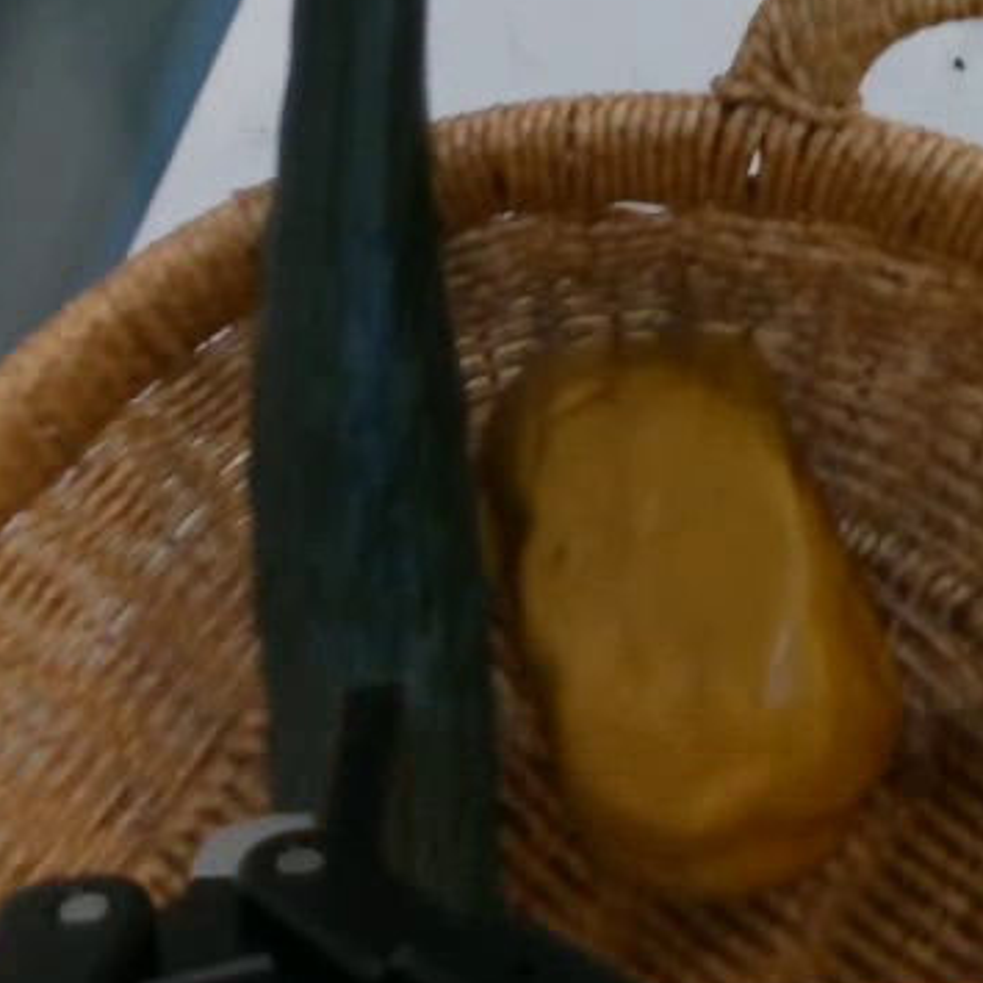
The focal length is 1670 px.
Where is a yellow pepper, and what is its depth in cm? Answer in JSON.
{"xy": [696, 613], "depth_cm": 25.3}
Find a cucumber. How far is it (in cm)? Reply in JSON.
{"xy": [364, 333], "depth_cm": 24.2}
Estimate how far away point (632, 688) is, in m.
0.25
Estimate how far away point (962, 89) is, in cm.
34.4
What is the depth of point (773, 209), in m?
0.26
